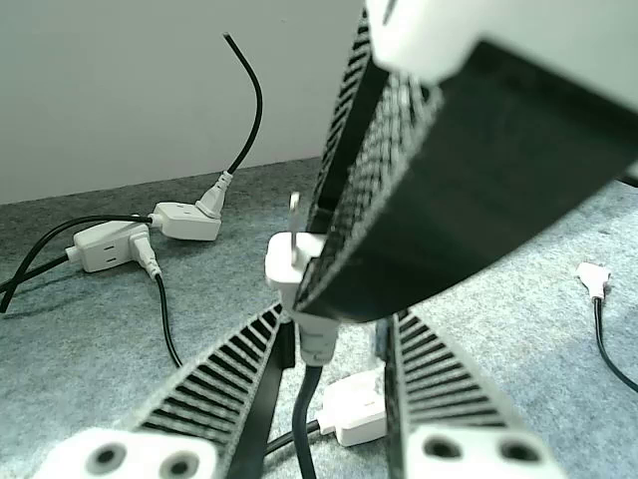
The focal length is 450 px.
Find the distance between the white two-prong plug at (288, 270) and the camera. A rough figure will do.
10 cm.
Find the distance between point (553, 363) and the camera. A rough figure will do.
30 cm.
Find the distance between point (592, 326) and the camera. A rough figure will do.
34 cm.
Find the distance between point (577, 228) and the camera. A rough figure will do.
47 cm.
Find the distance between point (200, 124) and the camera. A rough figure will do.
47 cm.
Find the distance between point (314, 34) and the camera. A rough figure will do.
49 cm.
